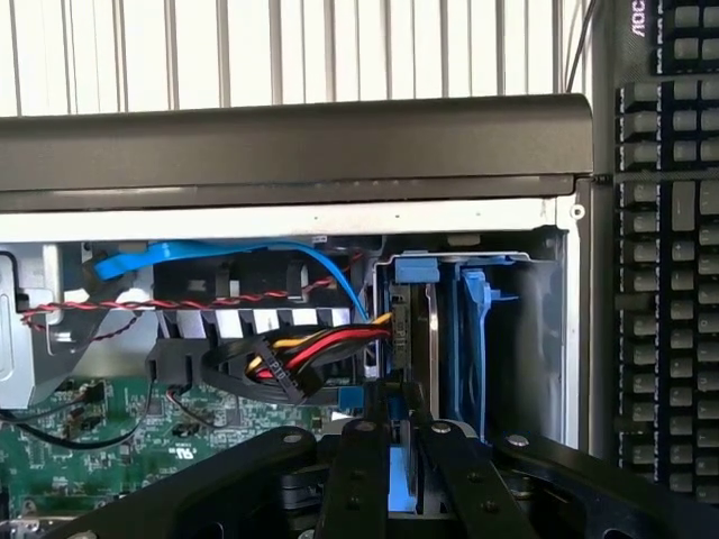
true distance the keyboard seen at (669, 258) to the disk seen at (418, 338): 21.1 cm
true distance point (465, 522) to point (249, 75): 34.0 cm
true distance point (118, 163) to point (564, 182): 15.7 cm
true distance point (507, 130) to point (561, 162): 2.1 cm
